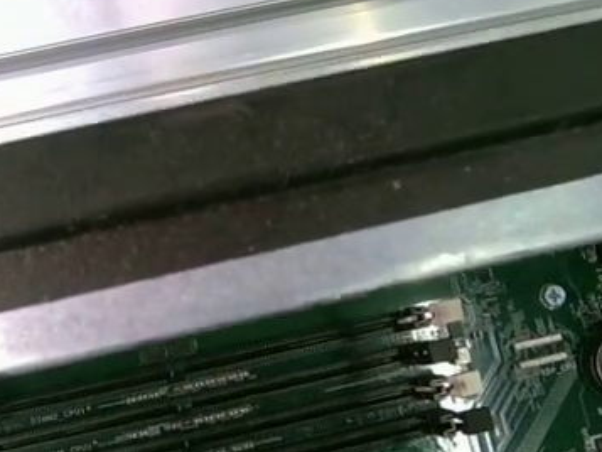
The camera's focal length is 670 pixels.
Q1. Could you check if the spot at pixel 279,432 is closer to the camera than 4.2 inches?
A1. no

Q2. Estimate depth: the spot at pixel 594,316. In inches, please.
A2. roughly 8.6 inches

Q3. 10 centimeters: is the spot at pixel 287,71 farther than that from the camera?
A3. yes

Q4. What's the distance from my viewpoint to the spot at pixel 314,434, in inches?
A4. roughly 7.7 inches

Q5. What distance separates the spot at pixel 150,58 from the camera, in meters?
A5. roughly 0.236 meters

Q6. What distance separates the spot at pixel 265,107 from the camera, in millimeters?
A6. roughly 55 millimeters

